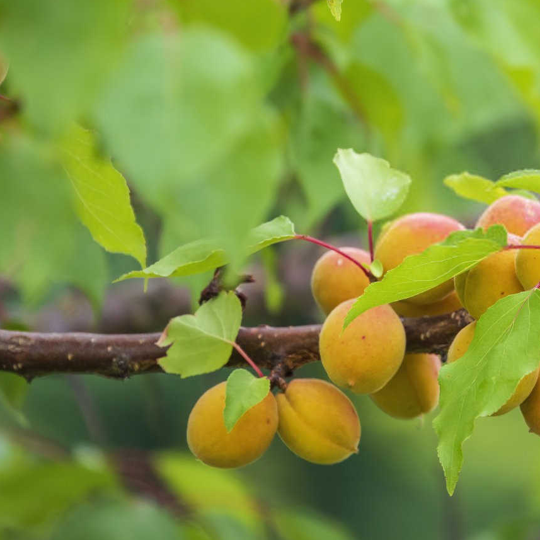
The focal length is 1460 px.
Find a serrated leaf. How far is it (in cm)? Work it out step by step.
Location: (489, 372)
Endpoints: (438, 458), (535, 289)
Apparent size = √((535 − 438)² + (458 − 289)²) = 195 px
Real size ≈ 8.4 cm
Distance from the camera = focal length × real size / apparent size = 1460 × 8.4 / 195 = 62.9 cm
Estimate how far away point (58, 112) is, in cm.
46.1
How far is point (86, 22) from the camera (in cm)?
47.2
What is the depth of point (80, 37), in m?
0.471
